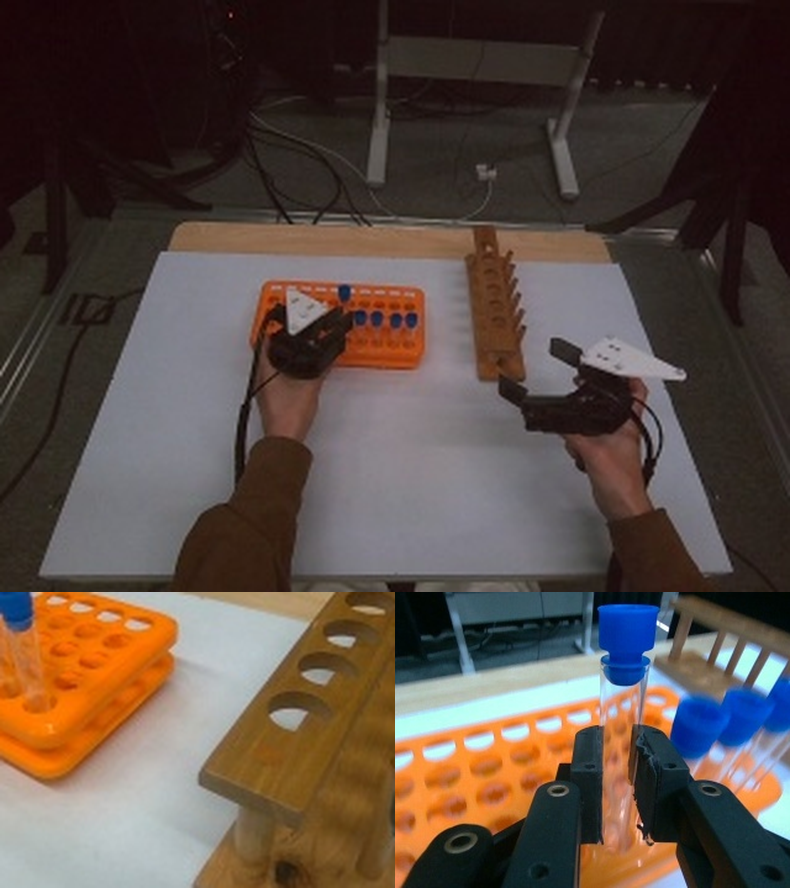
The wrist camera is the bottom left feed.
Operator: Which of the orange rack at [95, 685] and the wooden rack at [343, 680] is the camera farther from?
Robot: The orange rack.
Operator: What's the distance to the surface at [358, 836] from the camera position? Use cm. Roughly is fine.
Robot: Approx. 26 cm.
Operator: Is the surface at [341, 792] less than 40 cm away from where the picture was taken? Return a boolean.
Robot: True
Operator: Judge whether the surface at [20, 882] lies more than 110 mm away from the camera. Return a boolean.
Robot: True
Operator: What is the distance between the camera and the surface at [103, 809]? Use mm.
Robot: Approx. 282 mm.
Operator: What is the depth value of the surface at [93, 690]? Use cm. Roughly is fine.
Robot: Approx. 28 cm.
